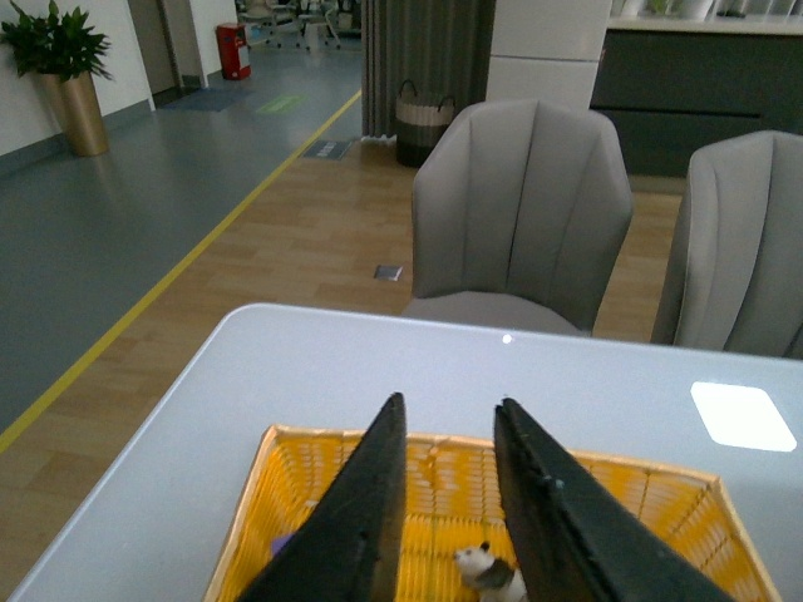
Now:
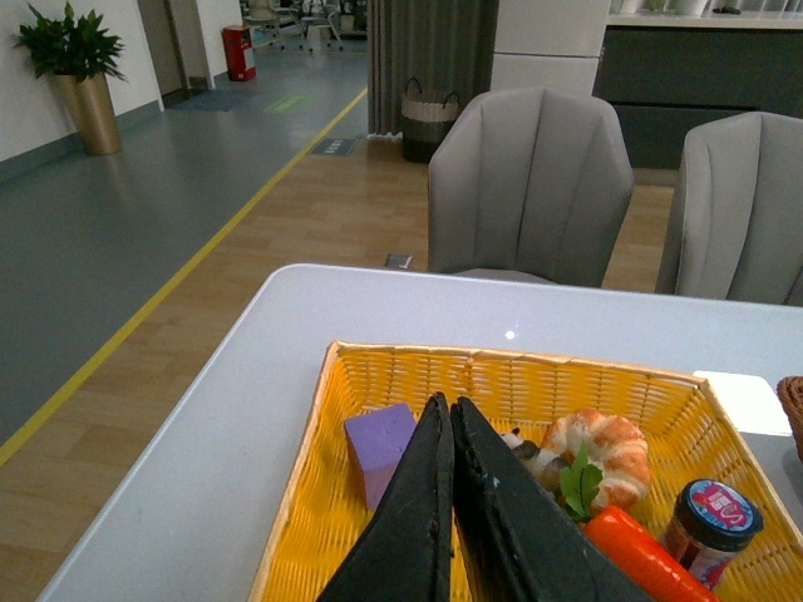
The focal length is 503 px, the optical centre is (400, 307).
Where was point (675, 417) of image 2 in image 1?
[680, 521]
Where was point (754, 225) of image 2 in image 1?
[765, 254]
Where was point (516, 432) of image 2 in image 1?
[485, 546]
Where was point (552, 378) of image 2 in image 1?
hidden
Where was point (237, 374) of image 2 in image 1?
[169, 447]
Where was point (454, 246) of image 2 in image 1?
[439, 271]
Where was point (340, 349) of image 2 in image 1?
[279, 435]
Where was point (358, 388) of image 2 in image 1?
[300, 481]
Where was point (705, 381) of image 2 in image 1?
[716, 481]
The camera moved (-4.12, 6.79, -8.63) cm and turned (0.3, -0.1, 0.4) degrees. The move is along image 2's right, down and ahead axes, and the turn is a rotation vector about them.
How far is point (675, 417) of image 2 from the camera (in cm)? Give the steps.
Match in image 1: (680, 521)
Lens distortion: small
Corrected for the turn = (680, 521) rotated by (-0.3, 0.1, -0.4) degrees = (683, 522)
Parallax in y = 522 - 417 = 105 px
Pixels from centre = 522 - 307 = 215 px
Depth = (focal length × move down - pixels from centre × move ahead) / parallax = (503 × 6.79 - 215 × (-8.63)) / 105 = (3415.37 - (-1855.45)) / 105 = 5270.82 / 105 = 50.2 cm
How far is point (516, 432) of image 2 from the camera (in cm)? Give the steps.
Match in image 1: (485, 546)
Lens distortion: small
Corrected for the turn = (485, 546) rotated by (-0.3, 0.1, -0.4) degrees = (488, 549)
Parallax in y = 549 - 432 = 117 px
Pixels from centre = 549 - 307 = 242 px
Depth = (focal length × move down - pixels from centre × move ahead) / parallax = (503 × 6.79 - 242 × (-8.63)) / 117 = (3415.37 - (-2088.46)) / 117 = 5503.83 / 117 = 47.0 cm
